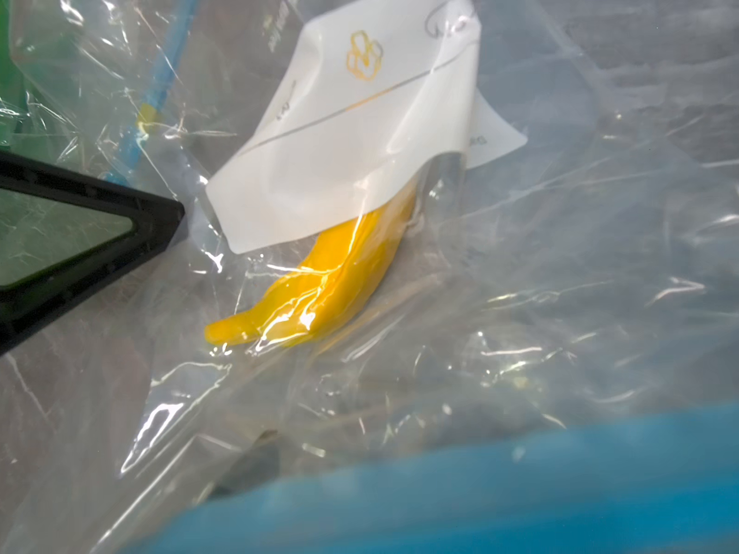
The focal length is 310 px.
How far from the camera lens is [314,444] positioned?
0.398ft

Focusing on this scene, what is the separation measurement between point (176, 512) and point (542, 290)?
6.51 inches

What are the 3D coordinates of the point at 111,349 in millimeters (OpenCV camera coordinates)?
(-138, 36, 173)

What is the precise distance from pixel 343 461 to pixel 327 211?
3.34 inches

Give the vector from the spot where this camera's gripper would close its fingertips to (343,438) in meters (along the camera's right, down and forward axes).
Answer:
(-0.014, 0.008, 0.023)

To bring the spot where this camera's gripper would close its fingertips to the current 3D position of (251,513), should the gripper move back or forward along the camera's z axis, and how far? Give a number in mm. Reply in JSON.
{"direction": "back", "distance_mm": 19}

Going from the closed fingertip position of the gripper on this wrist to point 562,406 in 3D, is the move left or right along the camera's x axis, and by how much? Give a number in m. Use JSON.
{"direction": "right", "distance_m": 0.059}

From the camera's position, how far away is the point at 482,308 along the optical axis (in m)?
0.118

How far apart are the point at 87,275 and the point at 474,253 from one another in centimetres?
14.9

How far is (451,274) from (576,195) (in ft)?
0.192

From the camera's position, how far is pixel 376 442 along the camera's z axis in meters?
0.114

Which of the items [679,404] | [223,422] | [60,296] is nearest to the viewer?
[679,404]

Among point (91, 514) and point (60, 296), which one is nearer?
point (60, 296)

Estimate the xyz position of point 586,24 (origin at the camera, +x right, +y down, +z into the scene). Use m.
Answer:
(0.111, -0.120, 0.150)

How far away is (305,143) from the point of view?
103mm

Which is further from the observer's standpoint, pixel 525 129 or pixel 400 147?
pixel 525 129

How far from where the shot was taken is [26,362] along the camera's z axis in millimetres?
191

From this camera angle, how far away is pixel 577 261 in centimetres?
11.3

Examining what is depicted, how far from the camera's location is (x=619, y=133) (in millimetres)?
125

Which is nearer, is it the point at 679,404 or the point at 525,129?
the point at 679,404

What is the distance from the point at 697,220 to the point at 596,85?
0.071 meters

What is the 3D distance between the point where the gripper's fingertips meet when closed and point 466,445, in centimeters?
3.0

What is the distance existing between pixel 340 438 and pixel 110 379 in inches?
5.11

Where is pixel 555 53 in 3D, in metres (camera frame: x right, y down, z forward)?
(0.093, -0.104, 0.149)

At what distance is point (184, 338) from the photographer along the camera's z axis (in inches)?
6.26

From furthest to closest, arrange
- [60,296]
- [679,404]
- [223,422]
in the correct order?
[223,422]
[60,296]
[679,404]

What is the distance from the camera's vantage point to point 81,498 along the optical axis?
146 mm
